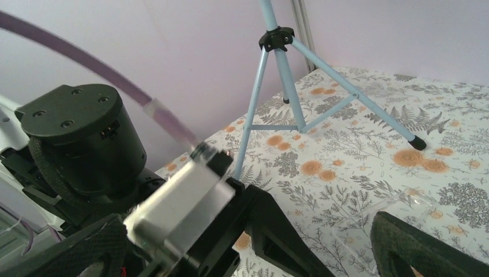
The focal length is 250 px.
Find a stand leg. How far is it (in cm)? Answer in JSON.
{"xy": [414, 141], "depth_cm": 43.4}
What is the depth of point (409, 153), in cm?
44.7
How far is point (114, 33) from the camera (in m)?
0.606
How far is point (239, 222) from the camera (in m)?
0.169
